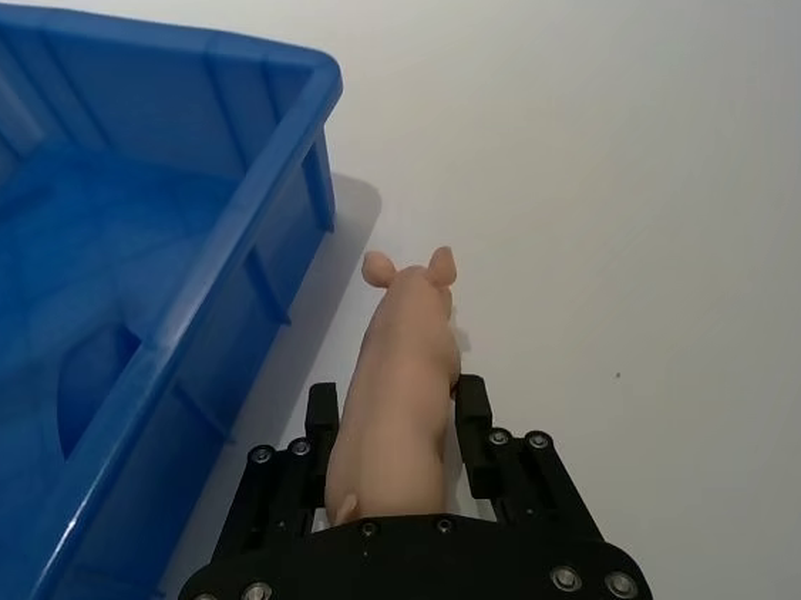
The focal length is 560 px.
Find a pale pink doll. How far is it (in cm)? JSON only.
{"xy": [404, 373], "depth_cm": 15.6}
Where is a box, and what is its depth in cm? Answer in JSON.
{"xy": [142, 202], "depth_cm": 25.4}
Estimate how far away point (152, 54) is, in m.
0.212
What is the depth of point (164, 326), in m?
0.136
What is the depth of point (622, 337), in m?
0.208
